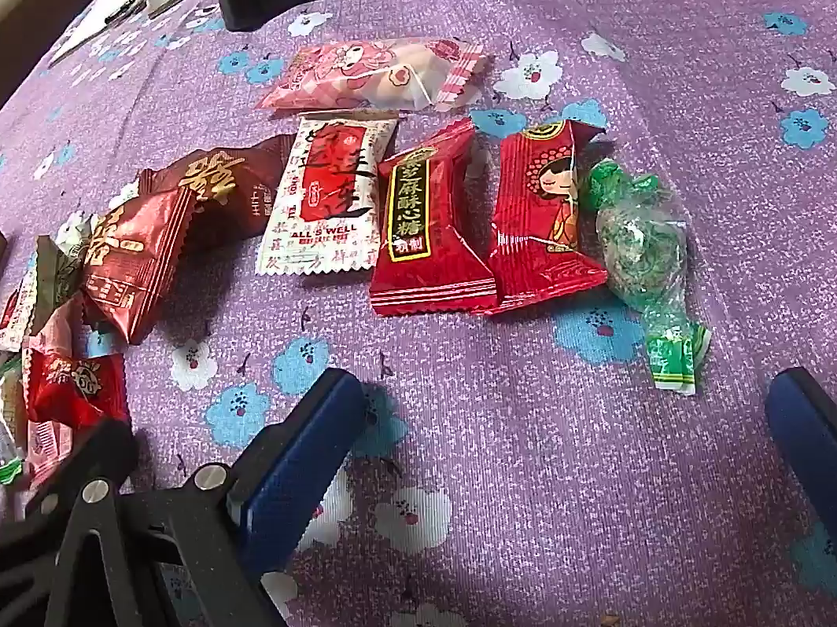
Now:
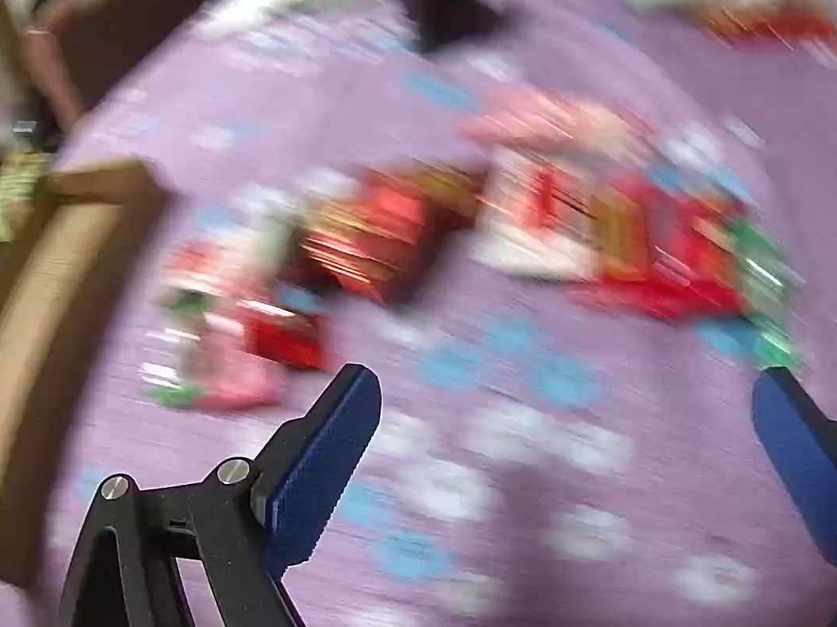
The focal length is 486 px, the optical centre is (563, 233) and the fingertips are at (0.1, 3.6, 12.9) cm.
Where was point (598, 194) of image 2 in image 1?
[403, 155]
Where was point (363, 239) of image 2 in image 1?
[120, 260]
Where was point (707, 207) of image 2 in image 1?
[545, 148]
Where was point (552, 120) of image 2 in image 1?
[353, 70]
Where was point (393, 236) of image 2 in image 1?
[142, 254]
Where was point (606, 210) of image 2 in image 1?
[411, 174]
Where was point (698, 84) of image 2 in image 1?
[542, 1]
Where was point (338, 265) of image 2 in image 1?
[100, 300]
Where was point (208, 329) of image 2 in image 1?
[21, 393]
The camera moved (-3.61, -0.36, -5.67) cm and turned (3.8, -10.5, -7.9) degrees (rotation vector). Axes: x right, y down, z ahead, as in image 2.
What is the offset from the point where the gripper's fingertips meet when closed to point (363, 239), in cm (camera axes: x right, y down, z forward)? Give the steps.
In image 1: (120, 260)
Lens distortion: too large to triangulate
Depth ≈ 18.1 cm
Right of the camera ≈ -7.9 cm
Down from the camera ≈ 0.2 cm
Offset = (right, down, depth) - fingertips = (-7.9, 0.2, 18.1) - (0.1, 3.6, 12.9) = (-8.0, -3.4, 5.2) cm
Between the fingers? no
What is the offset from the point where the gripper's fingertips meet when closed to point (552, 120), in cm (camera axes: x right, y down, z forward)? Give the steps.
In image 1: (353, 70)
Lens distortion: too large to triangulate
Depth ≈ 24.1 cm
Right of the camera = (x - centre x) · depth / focal length = (552 - 563) · 24.1 / 486 = -0.5 cm
Down from the camera = (y - centre y) · depth / focal length = (120 - 233) · 24.1 / 486 = -5.6 cm
Offset = (right, down, depth) - fingertips = (-0.5, -5.6, 24.1) - (0.1, 3.6, 12.9) = (-0.6, -9.2, 11.2) cm
Between the fingers? no
